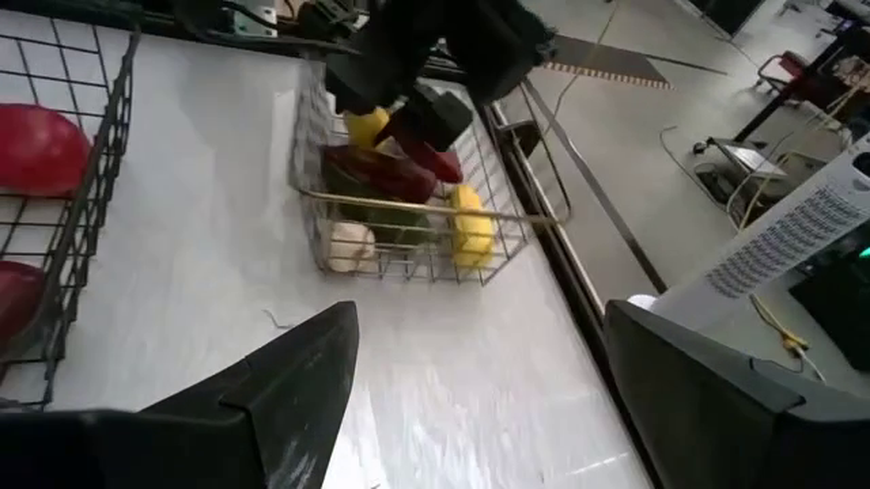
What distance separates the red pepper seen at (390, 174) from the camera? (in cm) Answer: 43.6 centimetres
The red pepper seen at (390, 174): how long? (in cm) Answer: 11.7 centimetres
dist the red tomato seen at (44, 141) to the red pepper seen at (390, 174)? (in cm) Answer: 27.2 centimetres
